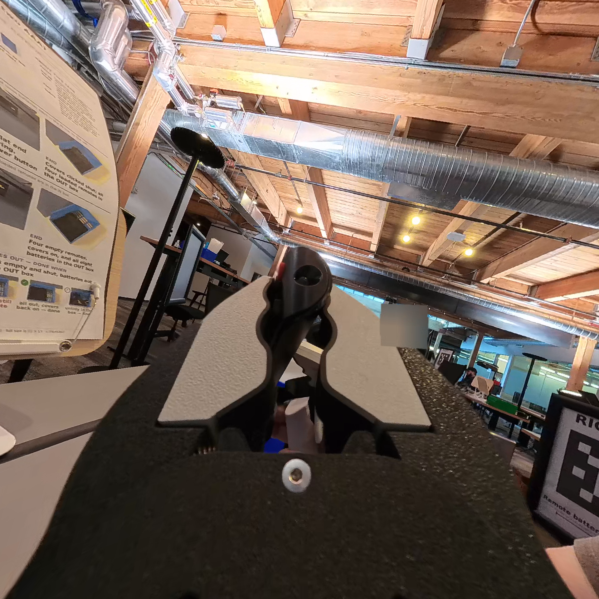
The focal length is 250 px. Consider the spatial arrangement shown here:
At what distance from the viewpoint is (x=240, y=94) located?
3179 millimetres

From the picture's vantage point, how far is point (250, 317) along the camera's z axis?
99 mm

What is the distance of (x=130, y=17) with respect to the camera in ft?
8.13

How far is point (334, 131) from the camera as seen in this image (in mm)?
2472

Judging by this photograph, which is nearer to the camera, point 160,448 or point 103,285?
point 160,448

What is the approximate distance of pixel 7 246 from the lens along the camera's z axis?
0.860 ft

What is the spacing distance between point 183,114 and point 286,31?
1.28 metres

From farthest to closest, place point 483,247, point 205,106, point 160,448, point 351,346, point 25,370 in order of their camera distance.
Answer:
point 483,247
point 205,106
point 25,370
point 351,346
point 160,448

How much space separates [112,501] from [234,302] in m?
0.07

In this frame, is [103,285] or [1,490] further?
[103,285]

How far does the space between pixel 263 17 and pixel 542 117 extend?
2276 millimetres

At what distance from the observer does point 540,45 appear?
180.2 cm

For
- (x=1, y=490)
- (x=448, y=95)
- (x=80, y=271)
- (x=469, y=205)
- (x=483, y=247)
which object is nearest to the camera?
(x=1, y=490)

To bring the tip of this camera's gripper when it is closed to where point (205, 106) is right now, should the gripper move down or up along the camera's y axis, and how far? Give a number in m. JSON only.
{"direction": "up", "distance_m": 2.094}

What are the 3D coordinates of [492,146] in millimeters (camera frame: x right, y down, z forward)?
(2134, -1696, 2779)

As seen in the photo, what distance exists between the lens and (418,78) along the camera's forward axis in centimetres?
195.3

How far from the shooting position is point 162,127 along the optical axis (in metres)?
3.00

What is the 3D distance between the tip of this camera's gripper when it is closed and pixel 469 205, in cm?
438.2

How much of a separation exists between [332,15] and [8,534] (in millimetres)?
3298

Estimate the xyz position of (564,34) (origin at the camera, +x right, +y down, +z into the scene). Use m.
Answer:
(1.859, -1.861, 1.763)

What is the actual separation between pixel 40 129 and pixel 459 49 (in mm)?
2819

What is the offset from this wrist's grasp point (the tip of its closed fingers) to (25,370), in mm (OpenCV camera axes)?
(-817, 221, 606)

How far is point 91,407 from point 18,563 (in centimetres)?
26.0

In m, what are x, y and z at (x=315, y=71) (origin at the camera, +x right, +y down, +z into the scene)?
(0.140, -1.951, 2.154)

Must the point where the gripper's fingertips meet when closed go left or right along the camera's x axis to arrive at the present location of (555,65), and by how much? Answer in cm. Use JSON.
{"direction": "right", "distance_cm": 180.2}

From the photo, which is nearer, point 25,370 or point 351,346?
point 351,346

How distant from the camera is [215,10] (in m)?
2.42
